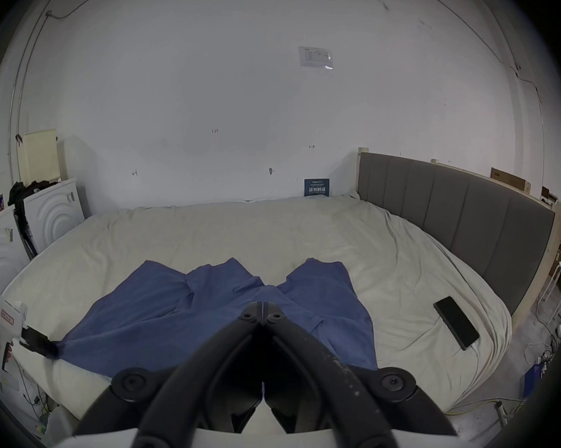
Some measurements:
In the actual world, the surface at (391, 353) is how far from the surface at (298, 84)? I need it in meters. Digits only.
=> 1.325
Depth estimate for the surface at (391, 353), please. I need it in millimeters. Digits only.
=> 263
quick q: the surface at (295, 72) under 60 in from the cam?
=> Yep.
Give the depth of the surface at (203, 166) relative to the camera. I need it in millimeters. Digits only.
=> 1099
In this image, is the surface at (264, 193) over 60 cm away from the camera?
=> Yep.
